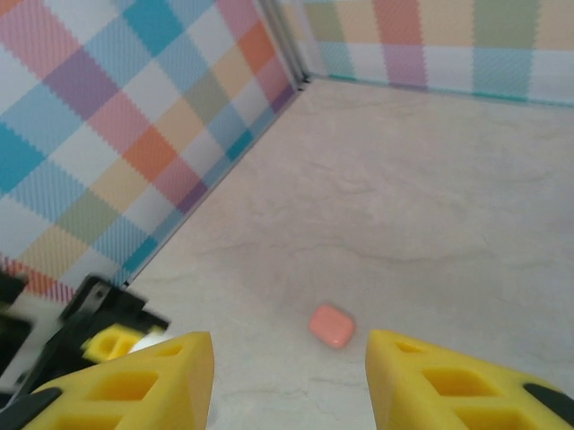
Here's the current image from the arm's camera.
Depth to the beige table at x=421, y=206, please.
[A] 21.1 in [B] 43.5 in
A
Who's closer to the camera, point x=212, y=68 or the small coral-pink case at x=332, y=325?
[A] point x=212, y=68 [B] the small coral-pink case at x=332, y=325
B
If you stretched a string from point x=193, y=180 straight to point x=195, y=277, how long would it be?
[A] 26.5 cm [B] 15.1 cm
A
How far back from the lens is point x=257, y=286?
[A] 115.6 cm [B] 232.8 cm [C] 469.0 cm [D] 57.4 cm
D
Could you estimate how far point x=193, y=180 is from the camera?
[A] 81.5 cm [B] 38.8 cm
A
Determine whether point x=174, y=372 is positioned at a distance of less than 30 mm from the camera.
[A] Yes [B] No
B
